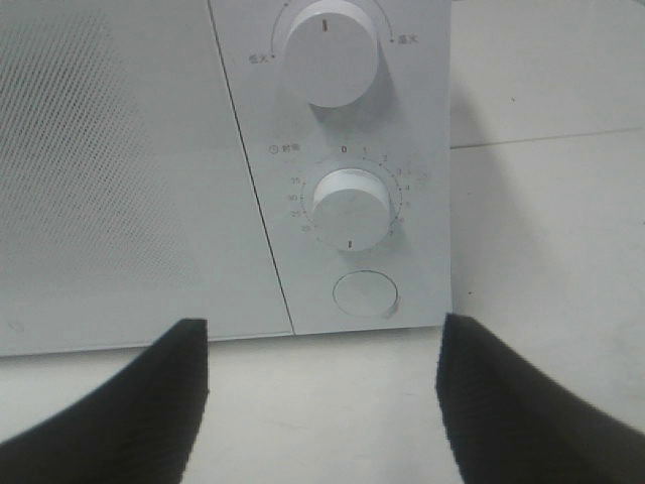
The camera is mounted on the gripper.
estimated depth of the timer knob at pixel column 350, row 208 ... 22.9 cm
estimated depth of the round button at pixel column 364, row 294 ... 28.2 cm
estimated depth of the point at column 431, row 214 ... 24.8 cm
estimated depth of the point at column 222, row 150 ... 23.7 cm
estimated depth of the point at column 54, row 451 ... 6.6 cm
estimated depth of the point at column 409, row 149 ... 22.8 cm
